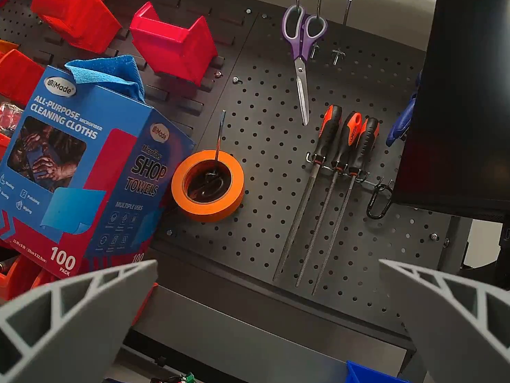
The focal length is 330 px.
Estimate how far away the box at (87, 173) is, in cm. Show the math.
Real size: about 23.5 cm
Opposite edges: (44, 268), (123, 95)
Size in the image = sqrt((123 - 44)^2 + (268 - 95)^2) = 190 px
Depth = focal length * real size / size in the image = 330 * 23.5 / 190 = 40.8 cm
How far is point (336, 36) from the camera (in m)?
0.634
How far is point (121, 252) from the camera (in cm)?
47.0
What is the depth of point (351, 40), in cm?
63.0
